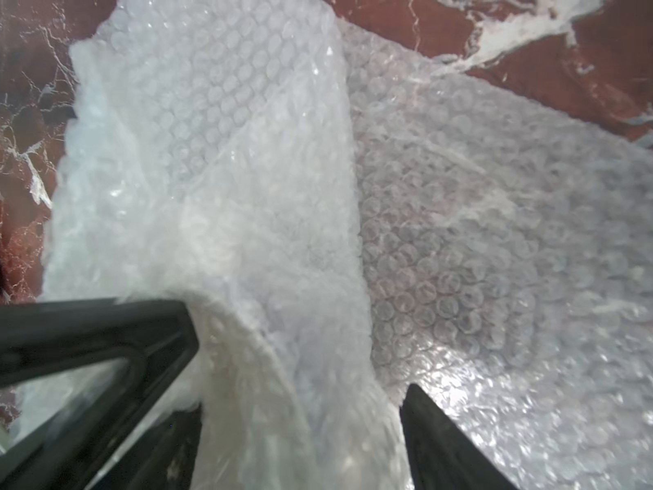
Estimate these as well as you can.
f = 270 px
Question: depth from camera for the point at column 395, row 316
[cm] No need to be exact.
Answer: 14

Question: Find the distance between the point at column 413, row 420 and the camera. [cm] No need to be exact.
Answer: 9

Question: camera to the point at column 38, row 67 distance pls
[cm] No need to be exact.
Answer: 21

Question: closest to cam between the point at column 418, row 300 and the point at column 16, row 119?
Answer: point at column 418, row 300

Question: Using depth, how far is the point at column 395, row 316 from the point at column 136, row 341? [cm] No need to be exact.
Answer: 11

Question: Please report the distance between the lens and the point at column 526, row 390. [cm] No need to be exact.
Answer: 13

Question: how far away is the point at column 136, row 341 from the camera in this shot
[cm] No need to be exact.
Answer: 6

